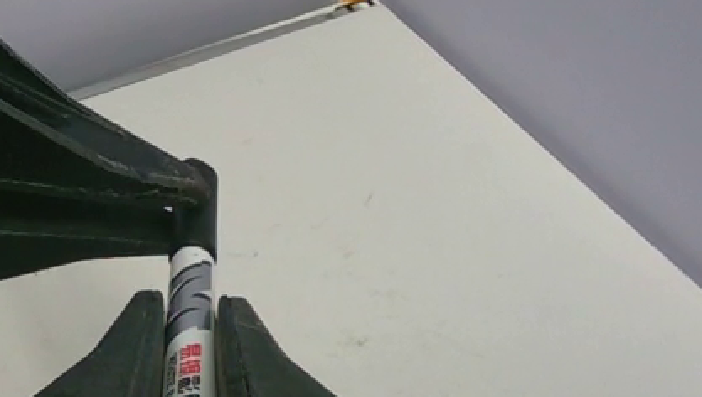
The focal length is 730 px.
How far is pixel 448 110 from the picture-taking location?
69.7 cm

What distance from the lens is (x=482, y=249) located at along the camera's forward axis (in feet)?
1.957

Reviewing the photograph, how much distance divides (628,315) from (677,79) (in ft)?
0.595

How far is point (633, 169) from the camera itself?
659 mm

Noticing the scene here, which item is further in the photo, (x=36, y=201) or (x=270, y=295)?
(x=270, y=295)

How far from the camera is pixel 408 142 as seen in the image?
2.144ft

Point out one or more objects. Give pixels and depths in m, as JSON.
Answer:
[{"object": "marker", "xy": [191, 384], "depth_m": 0.113}]

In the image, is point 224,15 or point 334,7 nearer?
point 224,15

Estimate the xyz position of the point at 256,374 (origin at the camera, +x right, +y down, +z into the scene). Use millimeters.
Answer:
(-13, 24, 97)

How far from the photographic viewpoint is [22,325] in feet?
1.415

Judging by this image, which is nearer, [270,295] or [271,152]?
[270,295]

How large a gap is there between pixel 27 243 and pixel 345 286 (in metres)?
0.391

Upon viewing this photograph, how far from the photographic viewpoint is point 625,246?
0.646 m

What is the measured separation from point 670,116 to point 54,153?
56.9 centimetres

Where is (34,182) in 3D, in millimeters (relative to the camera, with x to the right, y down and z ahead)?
(-65, -3, 143)

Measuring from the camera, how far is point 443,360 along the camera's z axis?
0.518m

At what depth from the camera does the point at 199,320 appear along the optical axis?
12.9 cm

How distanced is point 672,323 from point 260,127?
351mm
